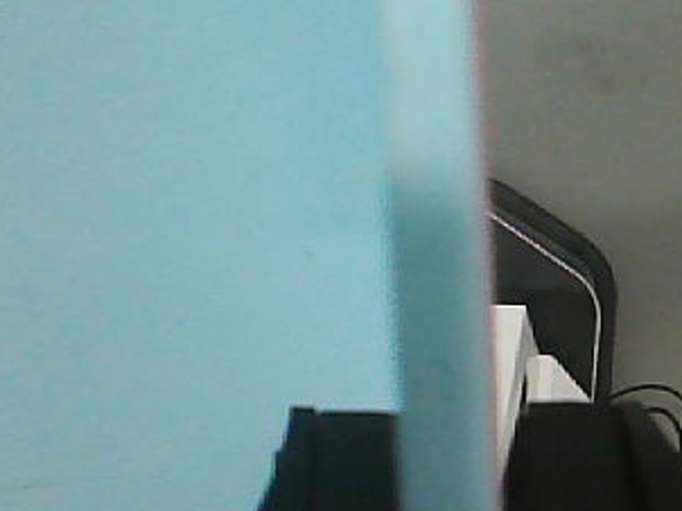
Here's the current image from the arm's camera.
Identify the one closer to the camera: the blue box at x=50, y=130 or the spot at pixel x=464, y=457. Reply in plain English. Out of the blue box at x=50, y=130 and the spot at pixel x=464, y=457, closest to the camera is the spot at pixel x=464, y=457.
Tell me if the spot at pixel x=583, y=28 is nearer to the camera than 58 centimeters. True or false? False
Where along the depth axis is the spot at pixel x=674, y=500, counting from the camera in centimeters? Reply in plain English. The distance from the camera to the spot at pixel x=674, y=500 is 9.3 centimeters.
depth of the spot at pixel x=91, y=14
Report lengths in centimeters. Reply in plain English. The depth at the spot at pixel x=91, y=14 is 18.6 centimeters.
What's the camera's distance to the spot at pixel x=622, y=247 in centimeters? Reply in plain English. The range from the camera to the spot at pixel x=622, y=247 is 95.8 centimeters.
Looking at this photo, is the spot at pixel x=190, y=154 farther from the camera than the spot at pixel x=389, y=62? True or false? True
